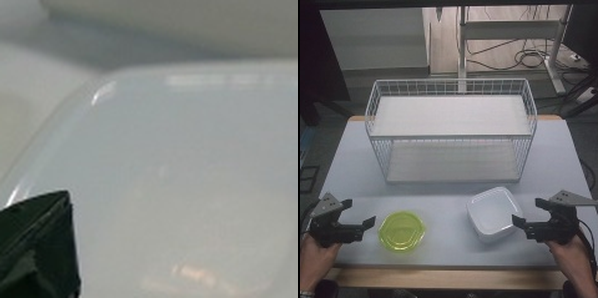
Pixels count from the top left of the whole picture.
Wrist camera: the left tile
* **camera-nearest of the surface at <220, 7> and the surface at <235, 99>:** The surface at <235, 99>.
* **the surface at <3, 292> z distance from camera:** 7.2 cm.
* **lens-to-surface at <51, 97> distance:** 35.0 cm.
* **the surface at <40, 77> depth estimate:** 37.5 cm.
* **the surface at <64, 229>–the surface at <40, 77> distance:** 30.0 cm.
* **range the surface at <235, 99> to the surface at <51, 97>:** 19.9 cm.
